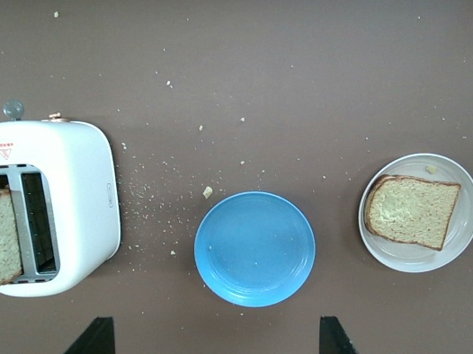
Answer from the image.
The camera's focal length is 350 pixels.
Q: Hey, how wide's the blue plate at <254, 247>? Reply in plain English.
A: Somewhere near 19.6cm.
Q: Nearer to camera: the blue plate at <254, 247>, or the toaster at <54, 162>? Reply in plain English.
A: The toaster is nearer the lens.
